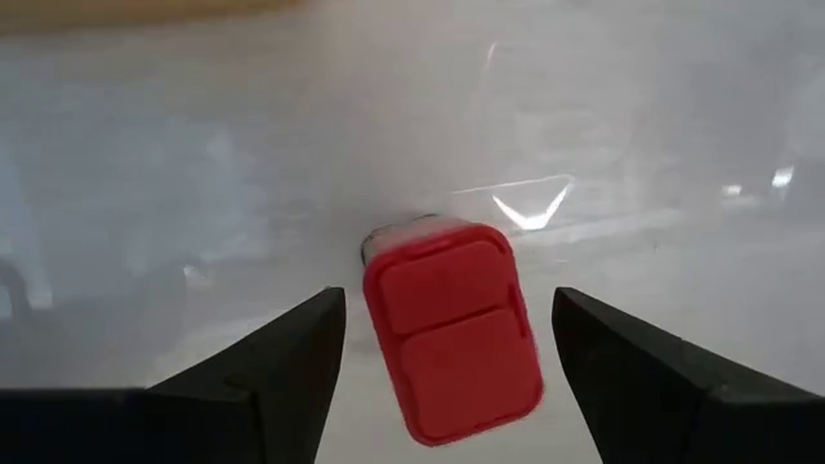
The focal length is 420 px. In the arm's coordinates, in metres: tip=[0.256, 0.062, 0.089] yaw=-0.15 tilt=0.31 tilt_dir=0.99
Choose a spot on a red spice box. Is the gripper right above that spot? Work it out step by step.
Red spice box: at (450, 328)
Going straight down, the gripper lands at: (442, 297)
Error right in the picture ≈ 0.002 m
Error up in the picture ≈ -0.010 m
Picture right, in the arm's axes = (cos(yaw), sin(yaw)) = (cos(-0.15), sin(-0.15)) = (0.989, -0.149)
Picture up, in the arm's axes = (-sin(yaw), cos(yaw)) = (0.149, 0.989)
Move = error right × picture right + error up × picture up = 0.002 × (0.989, -0.149) + (-0.010) × (0.149, 0.989) = (0.000, -0.010) m
Goal = tip + move = (0.256, 0.062) + (0.000, -0.010) = (0.256, 0.052) m
Length of the move = √(0.000² + (-0.010)²) = 0.010 m
Lined up (within 0.02 m)? 0.010 < 0.02, so yes
